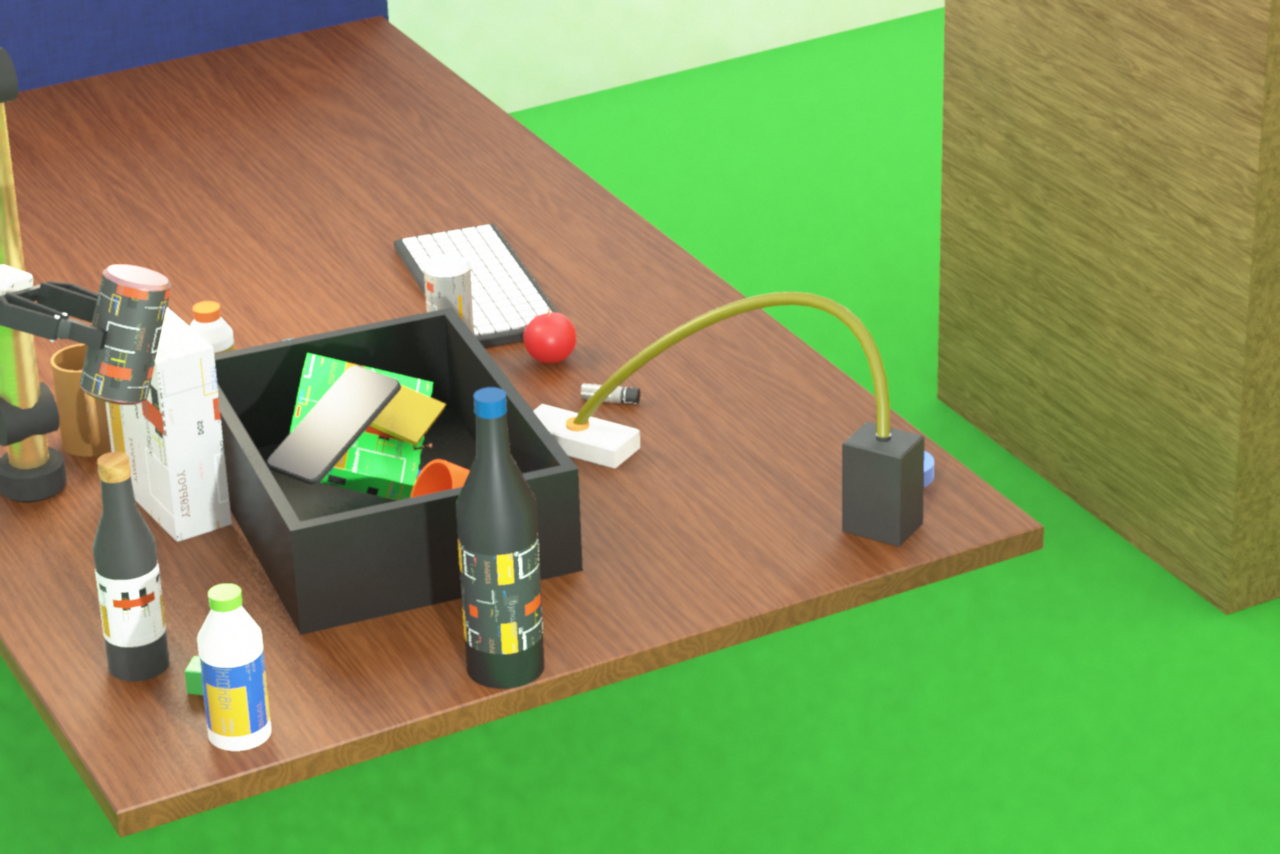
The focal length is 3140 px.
**Relative to the camera, is point (x=530, y=287) farther off than the box near (x=177, y=437)? (Y/N)**
Y

**Where along the depth axis is the keyboard near (x=493, y=280), counting from the camera?**
approx. 12.4 feet

**How much distance separates the camera from the can near (x=128, y=334)?**
approx. 9.8 feet

**i need the depth for the tile near (x=408, y=415)**
approx. 10.9 feet

**Tell me the distance from the viewpoint to point (x=296, y=205).**
approx. 13.2 feet

**camera to point (x=506, y=551) distance pls**
approx. 9.7 feet

**Taking 20 feet as the threshold, is point (x=503, y=646) beyond it from the camera? (Y/N)**
N

